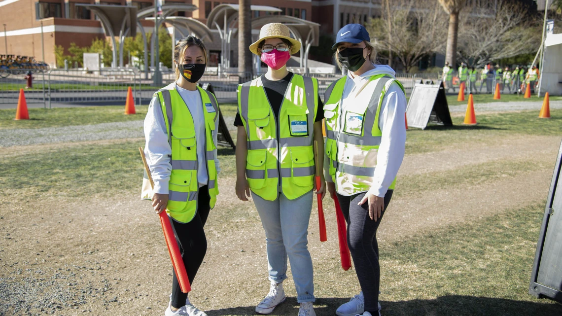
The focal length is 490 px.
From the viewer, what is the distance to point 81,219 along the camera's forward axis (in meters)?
5.49

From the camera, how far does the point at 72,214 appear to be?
564cm

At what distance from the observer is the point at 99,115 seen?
14.6 m

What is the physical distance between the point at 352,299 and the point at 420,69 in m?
58.1

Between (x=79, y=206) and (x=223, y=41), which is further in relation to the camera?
(x=223, y=41)

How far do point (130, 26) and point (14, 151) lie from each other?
33.7 metres

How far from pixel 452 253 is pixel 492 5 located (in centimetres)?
4627

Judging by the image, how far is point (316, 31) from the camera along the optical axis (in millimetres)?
38906

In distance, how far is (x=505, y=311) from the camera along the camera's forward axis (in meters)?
3.54

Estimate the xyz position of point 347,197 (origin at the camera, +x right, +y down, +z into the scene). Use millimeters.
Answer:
(440, 262, 3264)

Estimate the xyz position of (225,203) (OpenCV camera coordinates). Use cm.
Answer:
(-71, 58, 624)

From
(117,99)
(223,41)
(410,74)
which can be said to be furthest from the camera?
(223,41)

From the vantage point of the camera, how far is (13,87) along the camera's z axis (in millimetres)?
22172

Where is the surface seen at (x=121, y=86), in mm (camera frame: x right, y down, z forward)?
(-6901, -3093, 21266)

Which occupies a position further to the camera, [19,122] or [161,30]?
[161,30]

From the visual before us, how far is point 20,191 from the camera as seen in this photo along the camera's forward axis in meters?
6.45

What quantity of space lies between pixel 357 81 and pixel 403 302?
1696mm

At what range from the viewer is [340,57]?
10.8ft

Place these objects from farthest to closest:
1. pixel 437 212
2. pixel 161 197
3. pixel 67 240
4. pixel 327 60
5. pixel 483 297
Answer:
pixel 327 60 → pixel 437 212 → pixel 67 240 → pixel 483 297 → pixel 161 197

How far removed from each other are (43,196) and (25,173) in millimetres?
1439

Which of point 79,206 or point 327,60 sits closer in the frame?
point 79,206

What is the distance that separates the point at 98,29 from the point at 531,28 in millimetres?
46328

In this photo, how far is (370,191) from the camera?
3.04 metres
